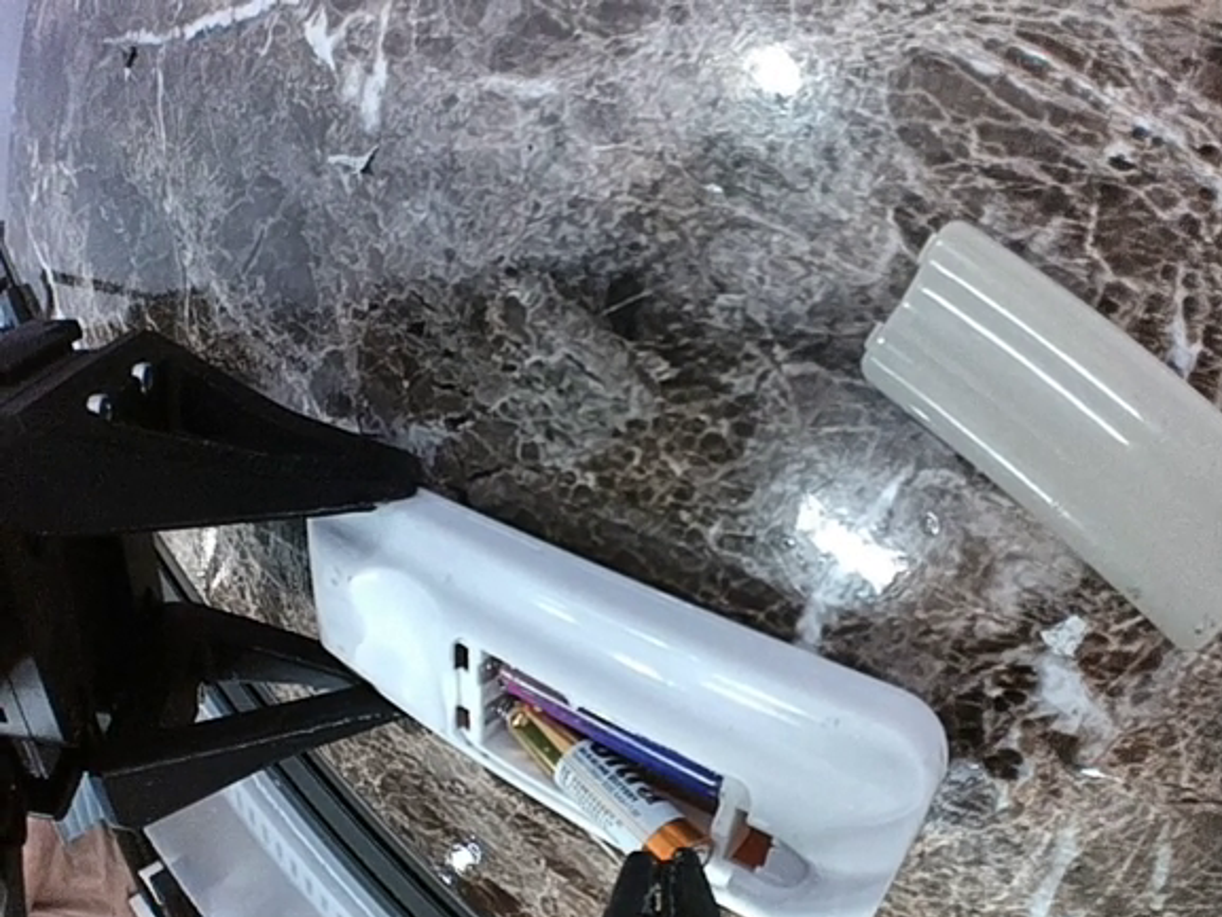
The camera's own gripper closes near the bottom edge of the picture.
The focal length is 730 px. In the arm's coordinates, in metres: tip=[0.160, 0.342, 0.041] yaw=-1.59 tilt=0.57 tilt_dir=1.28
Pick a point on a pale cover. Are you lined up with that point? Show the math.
Pale cover: at (1085, 437)
Going straight down, the gripper lands at: (693, 840)
Error right in the picture ≈ 0.042 m
Error up in the picture ≈ 0.064 m
Picture right, in the arm's axes = (cos(yaw), sin(yaw)) = (cos(-1.59), sin(-1.59)) = (-0.019, -1.000)
Picture up, in the arm's axes = (-sin(yaw), cos(yaw)) = (1.000, -0.019)
Move = error right * picture right + error up * picture up = 0.042 * (-0.019, -1.000) + 0.064 * (1.000, -0.019) = (0.063, -0.043) m
Goal = tip + move = (0.160, 0.342) + (0.063, -0.043) = (0.223, 0.299) m
Distance to move = sqrt(0.063^2 + (-0.043)^2) = 0.076 m
Lined up (within 0.02 m)? 0.076 >= 0.02, so no
